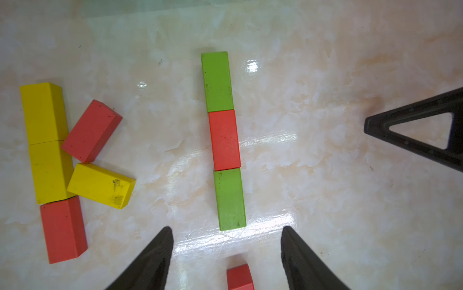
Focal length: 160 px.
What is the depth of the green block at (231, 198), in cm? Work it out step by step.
Physical size: about 2.9 cm
Edges: (216, 201), (243, 197)
Apparent size = sqrt((243 - 216)^2 + (201 - 197)^2) = 27 px
Depth = focal length * physical size / apparent size = 160 * 2.9 / 27 = 17.2 cm
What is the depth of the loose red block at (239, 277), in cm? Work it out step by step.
Physical size: about 2.9 cm
Edges: (227, 279), (251, 276)
Apparent size = sqrt((251 - 227)^2 + (279 - 276)^2) = 24 px
Depth = focal length * physical size / apparent size = 160 * 2.9 / 24 = 19.3 cm
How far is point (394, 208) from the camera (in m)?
0.223
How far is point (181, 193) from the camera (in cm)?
19.9
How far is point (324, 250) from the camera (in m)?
0.213
